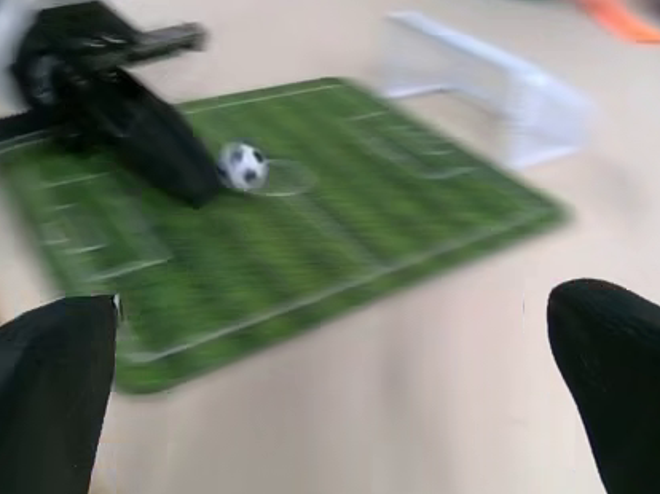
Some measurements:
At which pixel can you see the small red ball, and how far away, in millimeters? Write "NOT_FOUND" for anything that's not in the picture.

NOT_FOUND

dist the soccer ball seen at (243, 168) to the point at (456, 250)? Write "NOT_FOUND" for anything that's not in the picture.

100 mm.

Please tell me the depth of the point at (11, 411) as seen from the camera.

66 mm.

